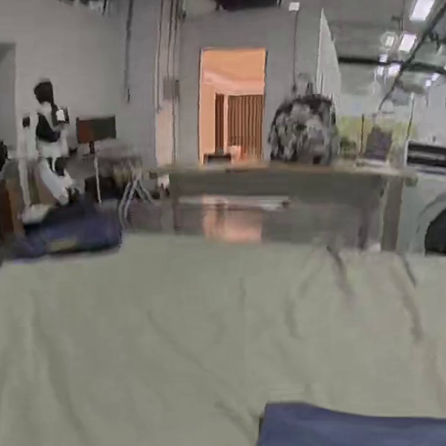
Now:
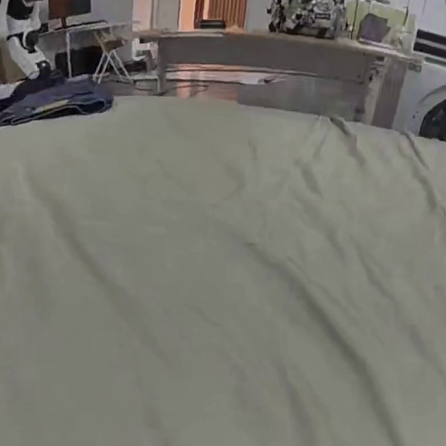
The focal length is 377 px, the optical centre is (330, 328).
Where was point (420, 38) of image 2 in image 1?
[412, 151]
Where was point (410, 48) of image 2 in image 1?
[404, 163]
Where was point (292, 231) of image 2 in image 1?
[266, 383]
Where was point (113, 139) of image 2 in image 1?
[114, 284]
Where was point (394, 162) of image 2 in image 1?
[384, 290]
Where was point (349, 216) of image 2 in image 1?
[326, 360]
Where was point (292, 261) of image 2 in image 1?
[261, 415]
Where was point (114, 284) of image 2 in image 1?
[92, 439]
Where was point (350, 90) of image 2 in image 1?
[352, 213]
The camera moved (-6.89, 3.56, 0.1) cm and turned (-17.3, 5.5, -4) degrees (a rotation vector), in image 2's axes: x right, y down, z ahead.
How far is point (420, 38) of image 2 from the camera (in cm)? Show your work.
In image 1: (412, 151)
Lens distortion: too large to triangulate
Depth by eye ~ 105.4 cm
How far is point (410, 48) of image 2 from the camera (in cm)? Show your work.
In image 1: (404, 163)
Lens distortion: too large to triangulate
Depth by eye ~ 108.5 cm
